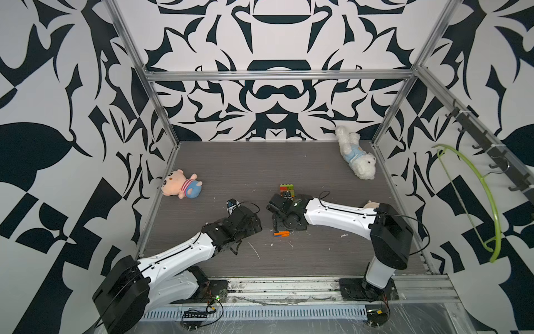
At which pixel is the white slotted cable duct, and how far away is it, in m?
(215, 313), 0.708 m
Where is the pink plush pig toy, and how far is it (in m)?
(174, 182), 0.949 m
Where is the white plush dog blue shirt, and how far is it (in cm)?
(362, 162), 102.0 cm
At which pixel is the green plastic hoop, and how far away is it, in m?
(439, 152), 0.805 m
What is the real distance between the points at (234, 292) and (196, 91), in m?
0.883
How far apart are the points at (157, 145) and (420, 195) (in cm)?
124.5
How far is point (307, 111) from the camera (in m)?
1.118
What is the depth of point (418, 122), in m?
0.929
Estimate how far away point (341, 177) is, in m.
1.077
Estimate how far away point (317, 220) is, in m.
0.572
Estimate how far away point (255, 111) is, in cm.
112.8
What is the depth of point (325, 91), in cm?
104.0
